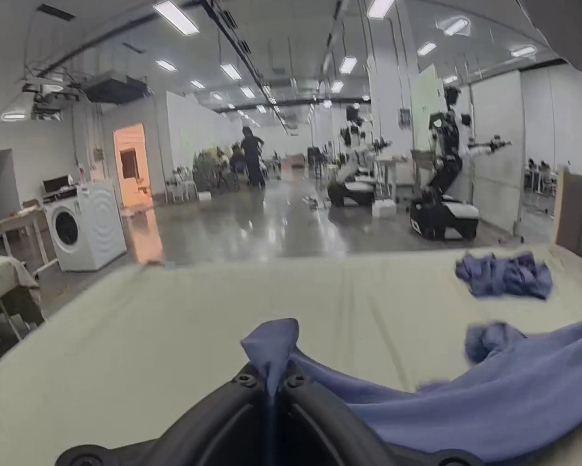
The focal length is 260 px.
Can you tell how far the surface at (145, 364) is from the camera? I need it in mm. 389 millimeters
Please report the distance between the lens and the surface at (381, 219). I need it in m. 3.172 meters
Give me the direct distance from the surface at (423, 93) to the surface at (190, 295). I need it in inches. 172.4 inches
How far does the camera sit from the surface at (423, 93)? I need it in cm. 342.8 centimeters
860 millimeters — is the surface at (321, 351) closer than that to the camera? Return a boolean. true
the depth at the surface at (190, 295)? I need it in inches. 25.8 inches
